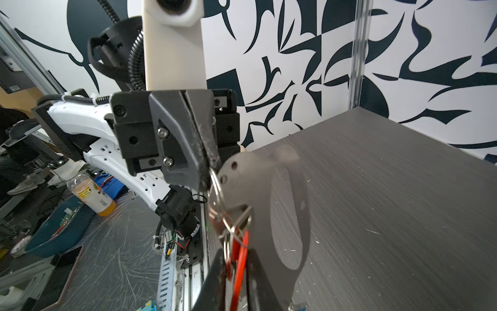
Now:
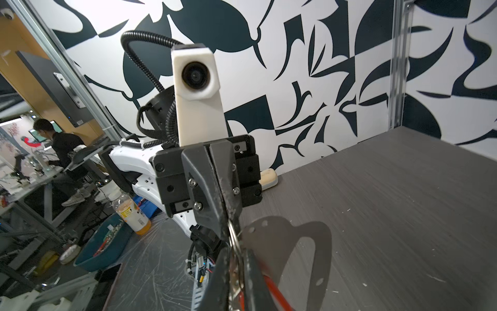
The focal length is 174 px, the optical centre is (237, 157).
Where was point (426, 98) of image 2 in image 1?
[379, 80]
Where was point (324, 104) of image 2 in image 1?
[292, 82]
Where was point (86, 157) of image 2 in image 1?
[28, 131]
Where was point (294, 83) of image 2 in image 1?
[264, 58]
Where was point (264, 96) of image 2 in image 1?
[234, 70]
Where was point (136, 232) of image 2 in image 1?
[98, 213]
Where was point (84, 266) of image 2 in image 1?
[37, 252]
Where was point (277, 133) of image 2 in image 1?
[247, 110]
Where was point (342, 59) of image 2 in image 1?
[310, 37]
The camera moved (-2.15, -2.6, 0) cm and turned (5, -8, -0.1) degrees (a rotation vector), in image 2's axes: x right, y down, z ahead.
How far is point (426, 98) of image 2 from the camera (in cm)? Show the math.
In image 1: (379, 80)
Lens distortion: small
Corrected for the turn = (379, 80) rotated by (-5, 8, 0.1) degrees = (418, 89)
Disparity in y = 89 − 98 = -9 px, too small to triangulate
Estimated depth ≈ 58.5 cm
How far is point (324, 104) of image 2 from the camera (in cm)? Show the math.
In image 1: (292, 82)
Lens distortion: small, but non-square pixels can throw off triangulation
Estimated depth ≈ 67.4 cm
